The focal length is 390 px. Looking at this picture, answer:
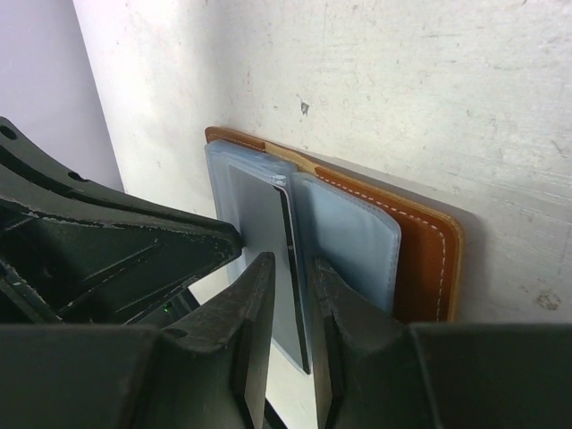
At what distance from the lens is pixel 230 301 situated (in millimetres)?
95

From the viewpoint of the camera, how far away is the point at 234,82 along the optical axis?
181 millimetres

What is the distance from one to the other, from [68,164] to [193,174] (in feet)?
1.468

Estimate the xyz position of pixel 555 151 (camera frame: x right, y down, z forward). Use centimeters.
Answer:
(5.1, -1.2, 7.2)

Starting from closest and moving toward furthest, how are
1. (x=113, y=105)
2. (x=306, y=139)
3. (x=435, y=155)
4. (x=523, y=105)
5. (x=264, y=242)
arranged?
(x=523, y=105), (x=435, y=155), (x=306, y=139), (x=264, y=242), (x=113, y=105)

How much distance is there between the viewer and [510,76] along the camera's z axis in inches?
2.94

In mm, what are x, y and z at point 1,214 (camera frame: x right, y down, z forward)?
(-109, 0, 151)

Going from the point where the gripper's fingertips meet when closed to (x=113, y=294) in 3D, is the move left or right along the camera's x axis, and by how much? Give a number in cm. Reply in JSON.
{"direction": "left", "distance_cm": 7.9}

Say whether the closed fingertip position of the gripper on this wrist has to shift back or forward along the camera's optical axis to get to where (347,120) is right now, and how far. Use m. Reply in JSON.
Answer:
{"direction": "back", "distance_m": 0.029}

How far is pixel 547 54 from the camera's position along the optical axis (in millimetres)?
68

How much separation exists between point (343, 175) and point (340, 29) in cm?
4.4

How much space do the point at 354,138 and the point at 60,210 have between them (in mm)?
118

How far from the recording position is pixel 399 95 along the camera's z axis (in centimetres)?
10.0

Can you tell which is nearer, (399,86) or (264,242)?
(399,86)

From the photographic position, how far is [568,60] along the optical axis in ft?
0.215

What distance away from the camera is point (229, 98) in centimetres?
19.2

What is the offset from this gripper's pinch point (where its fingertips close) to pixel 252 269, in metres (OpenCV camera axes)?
(-0.012, -0.001, -0.027)

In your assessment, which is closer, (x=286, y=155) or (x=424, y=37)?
(x=424, y=37)

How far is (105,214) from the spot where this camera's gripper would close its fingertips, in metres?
0.082

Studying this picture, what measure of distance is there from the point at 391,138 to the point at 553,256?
49 mm

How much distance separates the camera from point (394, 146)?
107mm

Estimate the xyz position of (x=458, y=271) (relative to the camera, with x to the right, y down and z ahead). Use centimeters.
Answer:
(4.4, 1.5, 9.8)

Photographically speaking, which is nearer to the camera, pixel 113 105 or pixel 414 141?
pixel 414 141

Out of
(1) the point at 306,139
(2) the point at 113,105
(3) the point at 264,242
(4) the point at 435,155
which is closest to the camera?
(4) the point at 435,155

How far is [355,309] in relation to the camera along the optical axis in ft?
0.292

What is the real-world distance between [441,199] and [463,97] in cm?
2.6

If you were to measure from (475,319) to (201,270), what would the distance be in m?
0.123
